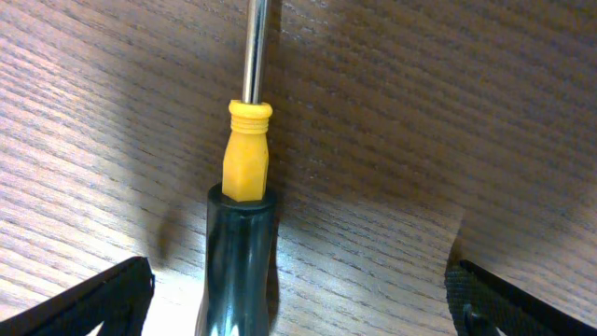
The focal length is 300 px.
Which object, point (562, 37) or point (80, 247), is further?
point (80, 247)

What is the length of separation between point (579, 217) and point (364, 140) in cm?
6.8

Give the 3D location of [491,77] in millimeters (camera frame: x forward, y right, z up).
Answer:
(76, 48, 23)

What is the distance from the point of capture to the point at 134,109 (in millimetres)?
84

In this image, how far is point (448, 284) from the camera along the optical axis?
0.10 metres

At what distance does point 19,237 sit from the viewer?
0.334ft

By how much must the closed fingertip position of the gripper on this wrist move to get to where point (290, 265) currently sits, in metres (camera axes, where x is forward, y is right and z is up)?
(0.004, -0.002, 0.002)

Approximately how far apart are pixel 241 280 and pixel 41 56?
0.08 metres

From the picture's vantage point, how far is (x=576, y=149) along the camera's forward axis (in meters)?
0.08

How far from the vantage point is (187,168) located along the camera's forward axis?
89 millimetres

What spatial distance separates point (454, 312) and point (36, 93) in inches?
5.40

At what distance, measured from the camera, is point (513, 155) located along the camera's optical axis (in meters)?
0.08

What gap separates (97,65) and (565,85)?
12.2cm

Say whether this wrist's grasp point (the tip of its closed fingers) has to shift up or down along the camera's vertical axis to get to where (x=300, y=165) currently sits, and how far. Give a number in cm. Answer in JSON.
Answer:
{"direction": "up", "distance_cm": 3.5}

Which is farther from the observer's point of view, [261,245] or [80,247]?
[80,247]

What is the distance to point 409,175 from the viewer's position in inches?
3.39

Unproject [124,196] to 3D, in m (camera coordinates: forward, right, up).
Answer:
(0.094, -0.055, -0.009)

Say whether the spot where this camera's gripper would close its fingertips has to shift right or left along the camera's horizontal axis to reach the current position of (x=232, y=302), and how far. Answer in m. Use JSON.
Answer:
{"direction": "left", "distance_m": 0.018}

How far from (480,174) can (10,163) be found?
0.14 metres

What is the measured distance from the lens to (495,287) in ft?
0.24

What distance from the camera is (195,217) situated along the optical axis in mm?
95

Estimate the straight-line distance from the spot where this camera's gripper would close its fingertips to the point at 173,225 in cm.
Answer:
4.3

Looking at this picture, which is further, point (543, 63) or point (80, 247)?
point (80, 247)

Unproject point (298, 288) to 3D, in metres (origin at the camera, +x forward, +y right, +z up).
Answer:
(0.102, -0.001, -0.041)

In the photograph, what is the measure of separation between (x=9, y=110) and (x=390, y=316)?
0.14 meters
